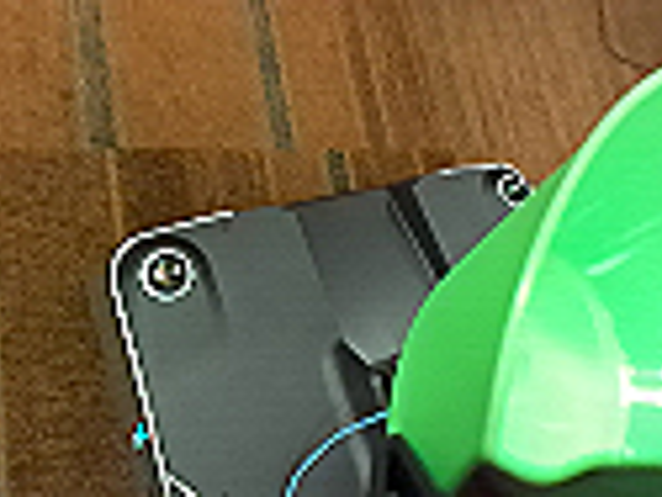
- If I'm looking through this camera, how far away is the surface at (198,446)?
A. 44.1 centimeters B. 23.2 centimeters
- A. 44.1 centimeters
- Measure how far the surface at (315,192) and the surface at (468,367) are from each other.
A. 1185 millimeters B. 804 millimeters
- B. 804 millimeters
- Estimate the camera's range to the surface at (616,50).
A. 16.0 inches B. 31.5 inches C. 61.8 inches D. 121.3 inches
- C. 61.8 inches
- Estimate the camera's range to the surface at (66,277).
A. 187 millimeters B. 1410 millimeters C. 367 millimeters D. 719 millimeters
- D. 719 millimeters
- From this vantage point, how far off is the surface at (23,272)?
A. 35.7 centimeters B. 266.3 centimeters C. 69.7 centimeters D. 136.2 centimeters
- C. 69.7 centimeters
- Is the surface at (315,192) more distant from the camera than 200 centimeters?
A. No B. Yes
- A. No
